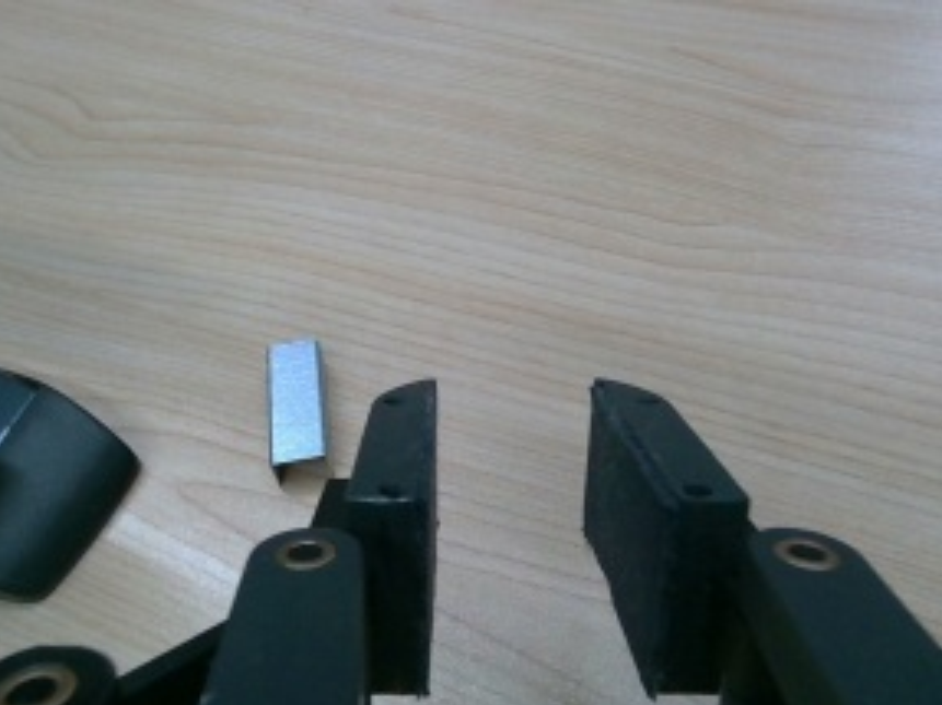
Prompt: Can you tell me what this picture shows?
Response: Two black gripper jaws reach over a pale tabletop, with a small shiny metal piece and part of a rounded dark object to their left.

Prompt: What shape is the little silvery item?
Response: It is a narrow, straight-edged bar with sides that fold down.

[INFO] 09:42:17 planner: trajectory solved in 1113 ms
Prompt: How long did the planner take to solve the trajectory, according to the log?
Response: 1113 ms

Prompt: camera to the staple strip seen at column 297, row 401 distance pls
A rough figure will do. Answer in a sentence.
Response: The distance from the camera to the staple strip seen at column 297, row 401 comes out to 17 cm.

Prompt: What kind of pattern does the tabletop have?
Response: The tabletop has a light wood grain pattern with wavy lines.

